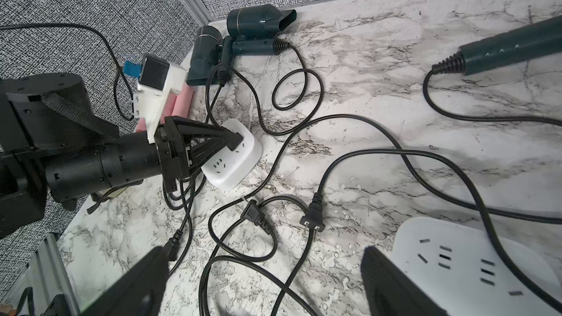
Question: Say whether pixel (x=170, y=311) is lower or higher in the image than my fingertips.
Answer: lower

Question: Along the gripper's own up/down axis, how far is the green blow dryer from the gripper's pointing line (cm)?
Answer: up 6.0 cm

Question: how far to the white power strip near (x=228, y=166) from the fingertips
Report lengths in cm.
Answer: 23.8 cm

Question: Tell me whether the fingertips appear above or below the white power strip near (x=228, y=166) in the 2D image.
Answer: below

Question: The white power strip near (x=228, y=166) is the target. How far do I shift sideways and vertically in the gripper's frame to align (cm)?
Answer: left 5.7 cm / down 9.5 cm

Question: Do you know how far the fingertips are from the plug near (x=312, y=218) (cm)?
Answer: 17.4 cm

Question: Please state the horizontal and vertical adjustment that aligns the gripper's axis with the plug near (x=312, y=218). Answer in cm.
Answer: right 5.2 cm / down 10.6 cm

